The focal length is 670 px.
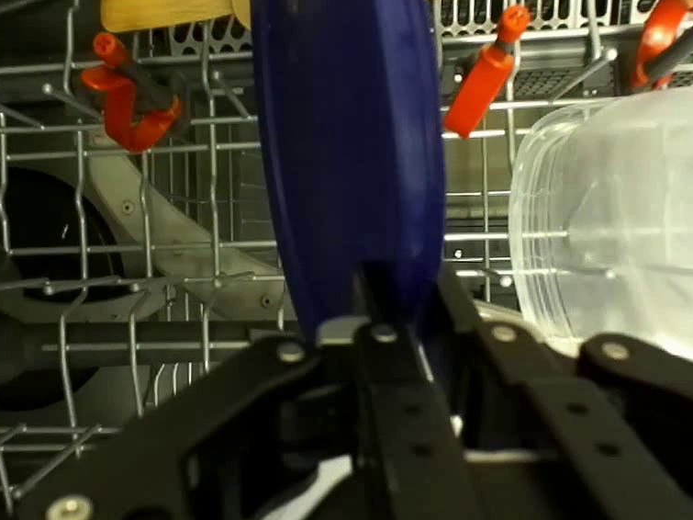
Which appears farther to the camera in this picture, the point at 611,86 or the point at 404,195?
the point at 611,86

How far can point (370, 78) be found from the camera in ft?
0.478

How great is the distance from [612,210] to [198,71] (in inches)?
8.90

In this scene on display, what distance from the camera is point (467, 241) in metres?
0.391

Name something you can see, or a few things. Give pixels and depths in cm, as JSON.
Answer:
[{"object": "dark blue lid", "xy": [347, 112], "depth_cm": 16.2}]

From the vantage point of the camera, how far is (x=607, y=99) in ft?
1.131

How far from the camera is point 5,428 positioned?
365 millimetres

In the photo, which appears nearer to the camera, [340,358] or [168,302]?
[340,358]

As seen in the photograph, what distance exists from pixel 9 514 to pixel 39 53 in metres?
0.277

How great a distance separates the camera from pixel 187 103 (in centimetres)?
37.8

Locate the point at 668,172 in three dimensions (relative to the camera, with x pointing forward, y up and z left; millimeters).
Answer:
(315, 39, -143)

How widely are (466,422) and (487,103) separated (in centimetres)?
20.9

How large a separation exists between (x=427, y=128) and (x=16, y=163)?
13.20 inches

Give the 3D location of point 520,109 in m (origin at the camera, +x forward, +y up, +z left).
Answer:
(0.376, 0.082, -0.095)

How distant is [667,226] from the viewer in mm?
312

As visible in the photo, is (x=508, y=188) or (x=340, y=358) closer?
(x=340, y=358)

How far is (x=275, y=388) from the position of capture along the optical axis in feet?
0.360

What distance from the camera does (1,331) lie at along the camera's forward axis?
1.157 ft
